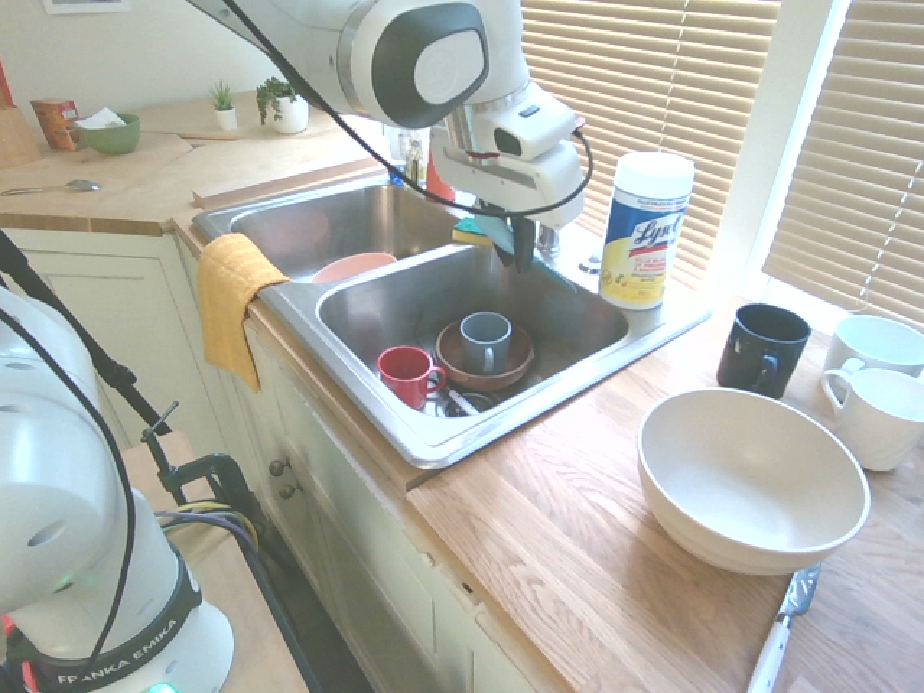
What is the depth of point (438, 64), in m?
0.425
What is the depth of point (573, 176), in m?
0.528
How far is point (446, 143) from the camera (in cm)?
62.0
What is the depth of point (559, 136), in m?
0.506
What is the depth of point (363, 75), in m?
0.431
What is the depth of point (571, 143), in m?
0.522
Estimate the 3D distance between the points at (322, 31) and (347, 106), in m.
0.057
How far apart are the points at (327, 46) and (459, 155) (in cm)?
19.6
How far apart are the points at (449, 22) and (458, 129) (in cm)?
12.4
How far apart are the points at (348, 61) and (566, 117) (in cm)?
19.4
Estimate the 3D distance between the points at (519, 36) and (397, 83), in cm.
13.8
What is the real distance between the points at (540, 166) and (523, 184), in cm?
4.6
